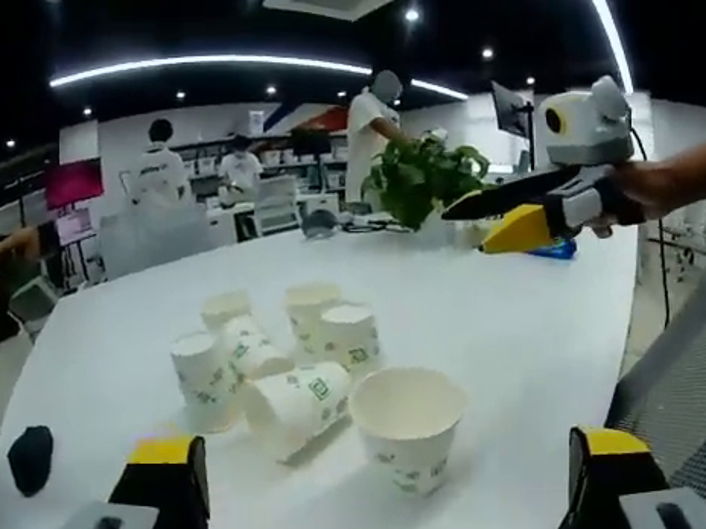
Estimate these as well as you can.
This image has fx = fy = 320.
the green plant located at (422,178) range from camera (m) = 0.79
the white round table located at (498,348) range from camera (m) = 0.36
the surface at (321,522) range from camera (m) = 0.17
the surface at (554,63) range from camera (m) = 3.58
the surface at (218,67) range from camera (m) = 4.00
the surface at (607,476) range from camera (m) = 0.05
